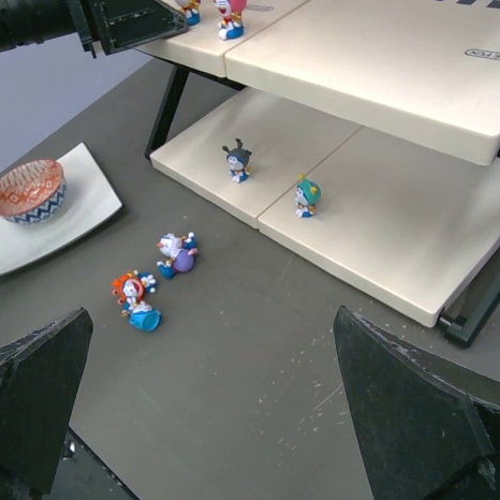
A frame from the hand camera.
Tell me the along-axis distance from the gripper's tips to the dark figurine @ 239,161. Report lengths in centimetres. 36.5 centimetres along the approach axis.
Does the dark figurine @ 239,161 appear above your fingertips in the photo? Yes.
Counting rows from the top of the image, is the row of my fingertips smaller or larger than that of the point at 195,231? The row number is larger for the fingertips.
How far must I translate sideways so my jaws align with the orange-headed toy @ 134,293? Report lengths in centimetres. For the orange-headed toy @ 134,293: 9.8 centimetres left.
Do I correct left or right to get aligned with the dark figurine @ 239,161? Easy: right.
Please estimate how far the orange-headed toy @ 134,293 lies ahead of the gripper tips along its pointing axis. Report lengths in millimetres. 209 millimetres ahead.
